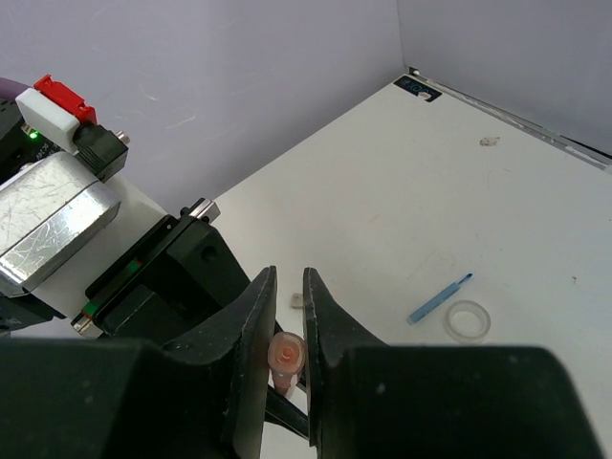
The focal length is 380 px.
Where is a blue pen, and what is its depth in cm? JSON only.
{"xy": [455, 286], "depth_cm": 47.6}
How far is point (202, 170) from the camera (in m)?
0.74
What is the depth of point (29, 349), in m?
0.03
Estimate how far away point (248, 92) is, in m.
0.69
